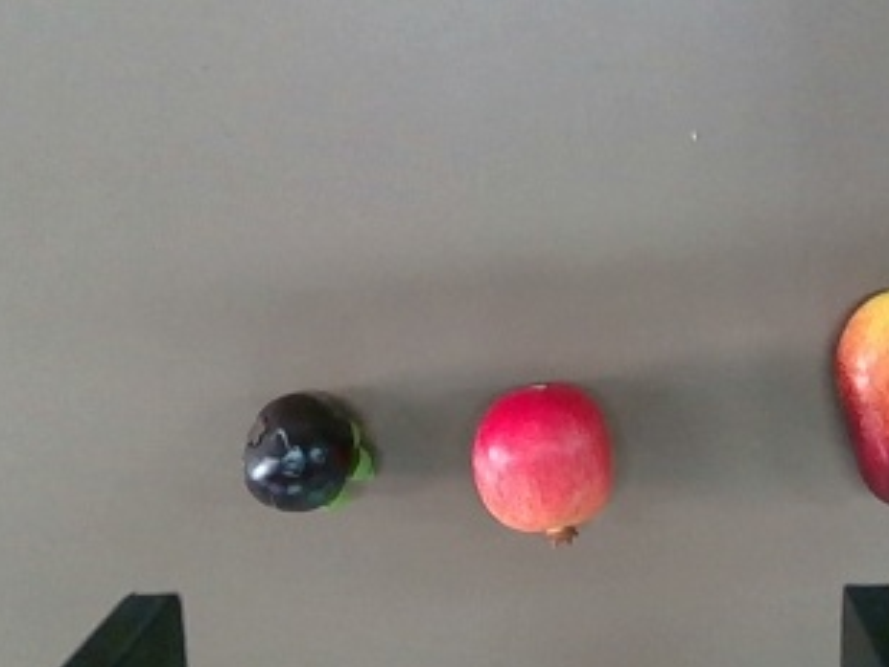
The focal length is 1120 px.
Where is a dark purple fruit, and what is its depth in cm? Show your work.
Position in the image: (303, 455)
Edge pixels: (304, 392), (304, 510)
Size in the image = 510 - 392 = 118 px
Actual size ≈ 6.2 cm
Distance from the camera = focal length × actual size / size in the image = 1120 × 6.2 / 118 = 58.8 cm
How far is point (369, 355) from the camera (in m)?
0.629
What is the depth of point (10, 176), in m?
0.608
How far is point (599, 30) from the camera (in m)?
0.603
